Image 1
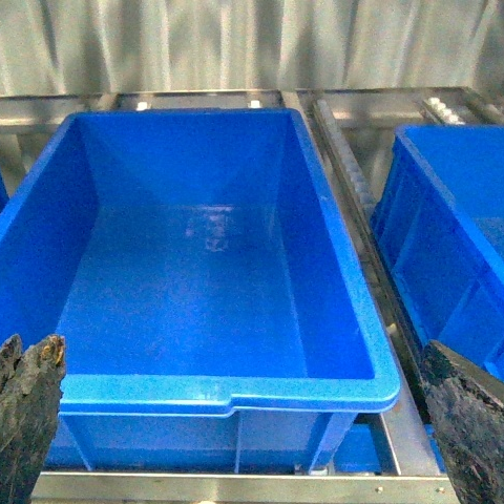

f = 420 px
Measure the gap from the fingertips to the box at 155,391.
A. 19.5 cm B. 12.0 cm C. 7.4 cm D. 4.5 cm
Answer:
A.
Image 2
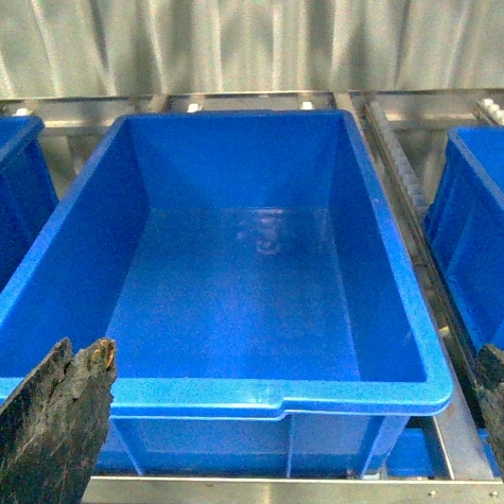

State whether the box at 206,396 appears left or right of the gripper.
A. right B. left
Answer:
B.
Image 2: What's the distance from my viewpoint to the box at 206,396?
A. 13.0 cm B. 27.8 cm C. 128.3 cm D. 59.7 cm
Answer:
B.
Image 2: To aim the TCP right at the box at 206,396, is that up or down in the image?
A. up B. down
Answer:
B.
